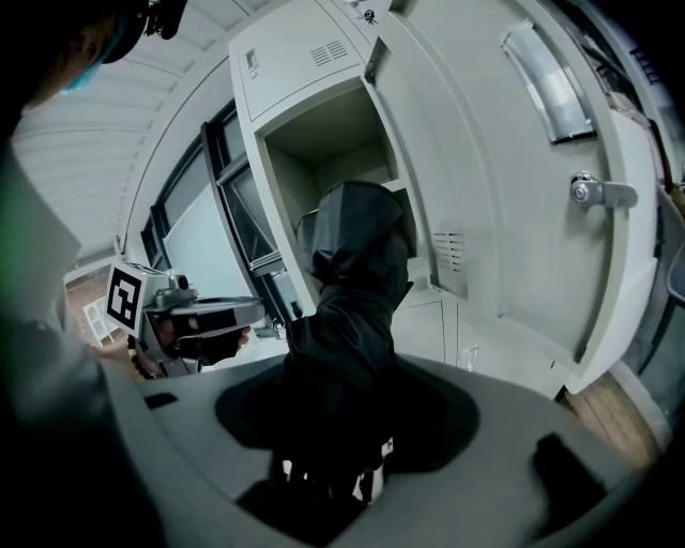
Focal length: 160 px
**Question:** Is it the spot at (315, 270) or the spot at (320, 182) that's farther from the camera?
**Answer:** spot at (320, 182)

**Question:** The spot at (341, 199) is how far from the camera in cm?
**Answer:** 10.1

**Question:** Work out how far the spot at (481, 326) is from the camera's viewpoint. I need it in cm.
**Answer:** 27.7

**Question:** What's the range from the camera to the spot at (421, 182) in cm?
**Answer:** 22.1

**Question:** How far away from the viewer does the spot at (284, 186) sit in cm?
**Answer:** 38.3

